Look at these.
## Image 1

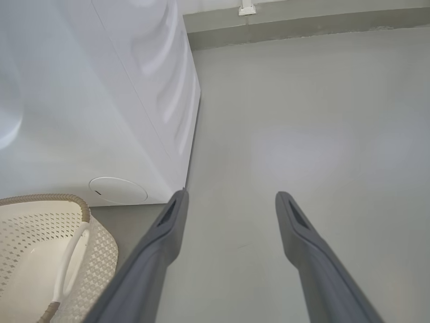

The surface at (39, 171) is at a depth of 381 mm.
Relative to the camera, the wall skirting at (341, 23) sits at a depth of 770 mm.
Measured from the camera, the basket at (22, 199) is 378 mm away.
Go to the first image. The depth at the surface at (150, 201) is 453 mm.
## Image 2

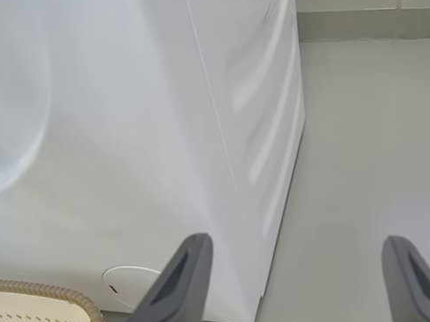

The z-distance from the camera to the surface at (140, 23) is 249 mm.
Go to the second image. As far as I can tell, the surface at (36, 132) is 345 mm from the camera.
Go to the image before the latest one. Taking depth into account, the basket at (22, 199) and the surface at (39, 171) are 56 mm apart.
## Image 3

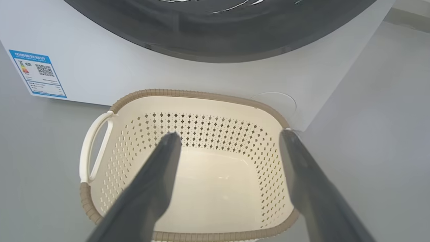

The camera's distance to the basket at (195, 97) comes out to 409 mm.
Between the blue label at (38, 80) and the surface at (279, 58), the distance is 425 mm.
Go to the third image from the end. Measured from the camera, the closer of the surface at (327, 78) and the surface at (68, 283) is the surface at (68, 283).
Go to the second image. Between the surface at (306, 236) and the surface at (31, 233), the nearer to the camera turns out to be the surface at (31, 233).
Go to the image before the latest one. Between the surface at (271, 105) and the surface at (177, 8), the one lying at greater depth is the surface at (271, 105).
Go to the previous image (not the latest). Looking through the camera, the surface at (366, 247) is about 531 mm away.
